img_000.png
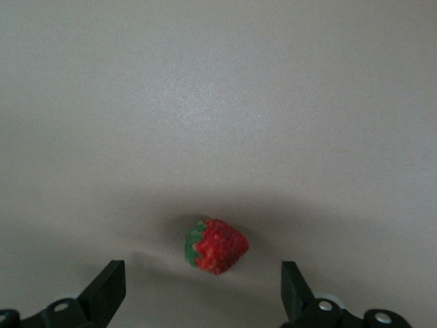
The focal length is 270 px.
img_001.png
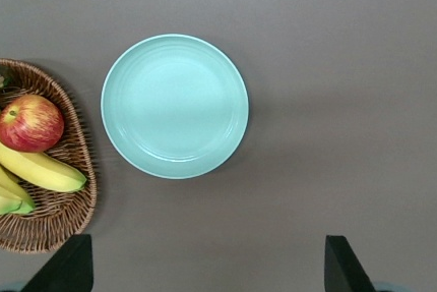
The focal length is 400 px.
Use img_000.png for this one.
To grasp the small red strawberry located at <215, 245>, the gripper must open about thirty-three millimetres.
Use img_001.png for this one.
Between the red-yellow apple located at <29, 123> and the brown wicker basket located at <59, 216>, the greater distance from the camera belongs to the brown wicker basket.
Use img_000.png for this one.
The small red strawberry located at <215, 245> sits one hundred forty-seven millimetres from the camera.
